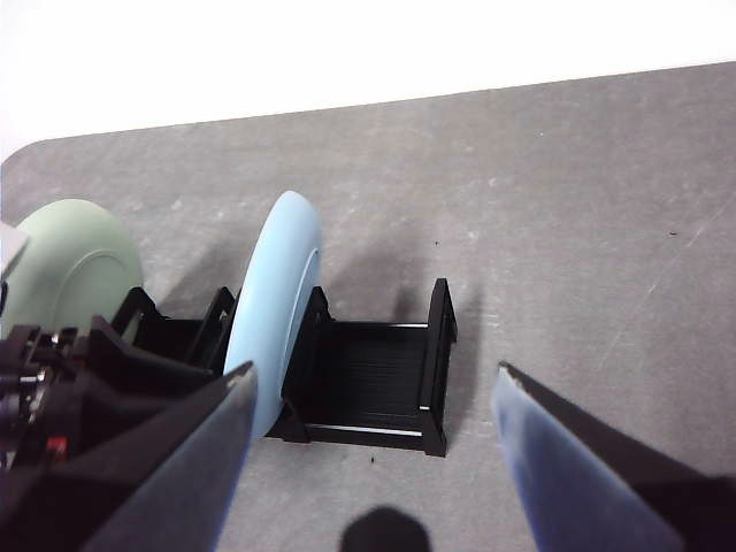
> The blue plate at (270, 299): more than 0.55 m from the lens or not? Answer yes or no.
No.
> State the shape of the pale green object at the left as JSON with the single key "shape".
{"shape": "round"}
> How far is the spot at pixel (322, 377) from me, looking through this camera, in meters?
0.472 m.
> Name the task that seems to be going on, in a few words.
Placing plates in a rack
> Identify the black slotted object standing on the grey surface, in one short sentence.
It is a black dish rack.
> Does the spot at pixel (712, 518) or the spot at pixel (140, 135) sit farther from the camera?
The spot at pixel (140, 135).
